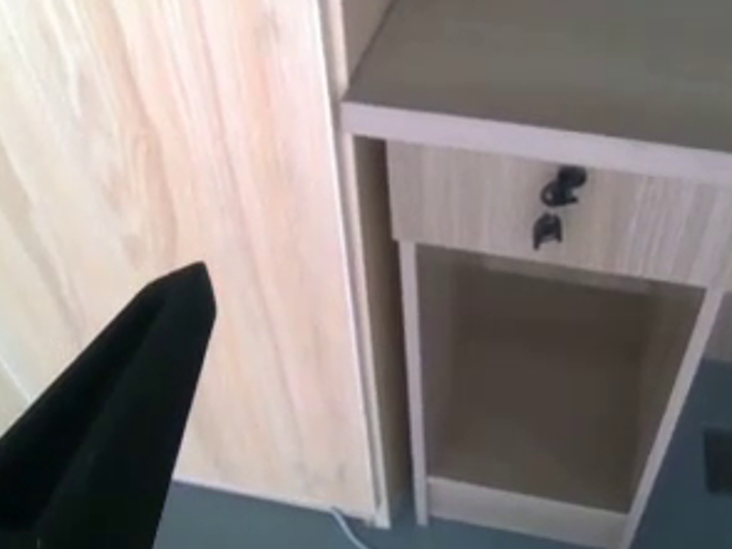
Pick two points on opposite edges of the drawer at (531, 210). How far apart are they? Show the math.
Real size: about 26.9 cm
Edges: (391, 190), (725, 238)
Size in pixels = sqrt((725 - 391)^2 + (238 - 190)^2) = 337 px
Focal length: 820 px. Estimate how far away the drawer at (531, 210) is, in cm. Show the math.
Depth = focal length * real size / size in pixels = 820 * 26.9 / 337 = 65.5 cm
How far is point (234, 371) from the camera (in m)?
0.871
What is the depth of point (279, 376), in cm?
86.5
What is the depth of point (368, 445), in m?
0.931
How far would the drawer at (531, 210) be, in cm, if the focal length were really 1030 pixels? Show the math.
Depth = focal length * real size / size in pixels = 1030 * 26.9 / 337 = 82.2 cm
